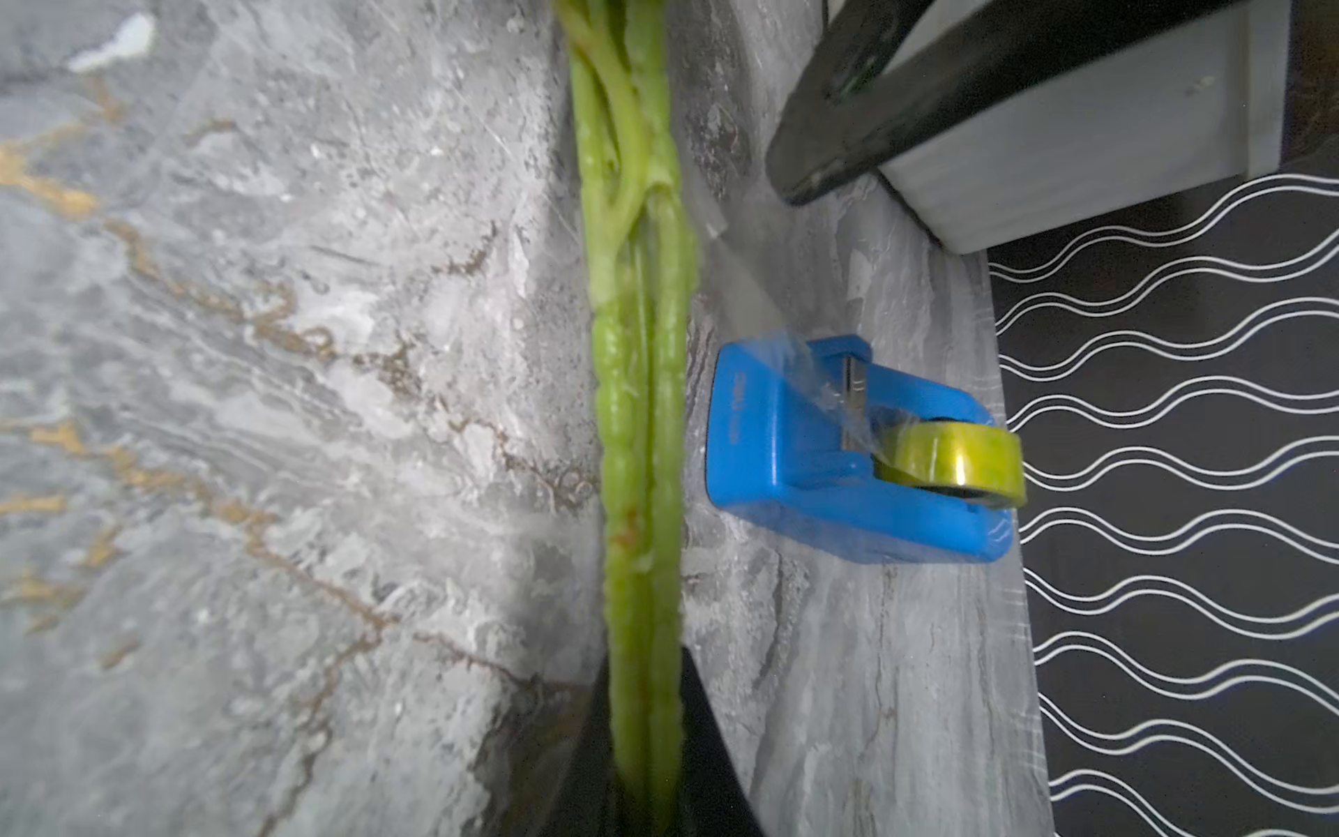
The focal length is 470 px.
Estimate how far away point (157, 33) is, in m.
0.076
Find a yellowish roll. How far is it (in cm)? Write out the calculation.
Location: (950, 457)
Endpoints: (947, 493), (964, 422)
Size in pixels = √((964 - 947)² + (493 - 422)²) = 73 px
Physical size ≈ 2.1 cm
Distance from the camera = focal length × physical size / size in pixels = 470 × 2.1 / 73 = 13.5 cm
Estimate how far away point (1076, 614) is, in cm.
34.2
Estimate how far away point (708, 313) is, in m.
0.153
